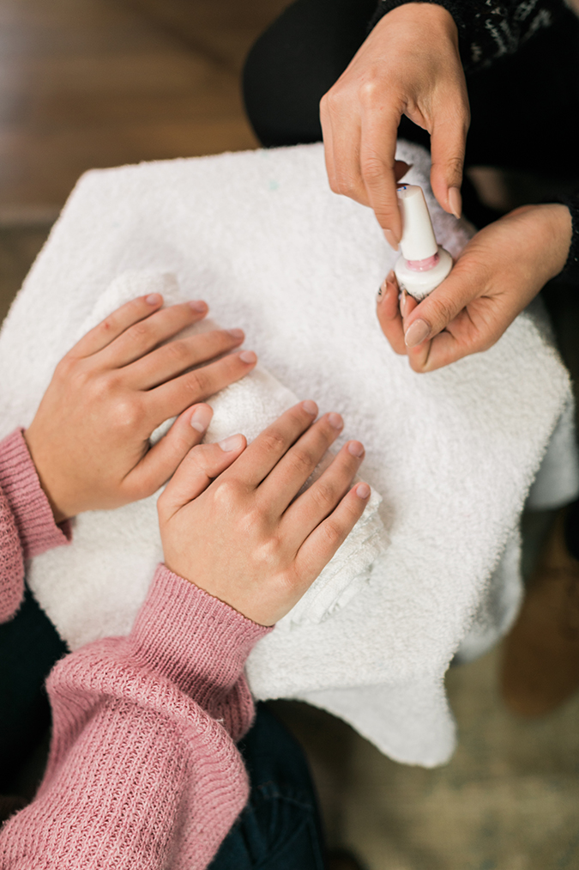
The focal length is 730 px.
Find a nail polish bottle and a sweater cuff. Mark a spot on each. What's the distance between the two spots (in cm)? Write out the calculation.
Nail polish bottle: pixel (419, 246), depth ≈ 47.7 cm
Sweater cuff: pixel (193, 636), depth ≈ 48.3 cm
Gap in the image plane ≈ 29.5 cm
Depth gap = 48.3 - 47.7 = 0.6 cm
Total distance = √(gap in the image plane² + depth gap²) = √(29.5² + 0.6²) = 29.5 cm
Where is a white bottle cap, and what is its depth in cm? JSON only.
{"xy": [415, 224], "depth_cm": 46.6}
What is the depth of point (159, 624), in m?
0.486
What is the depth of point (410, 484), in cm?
52.2
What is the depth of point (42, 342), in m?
0.580
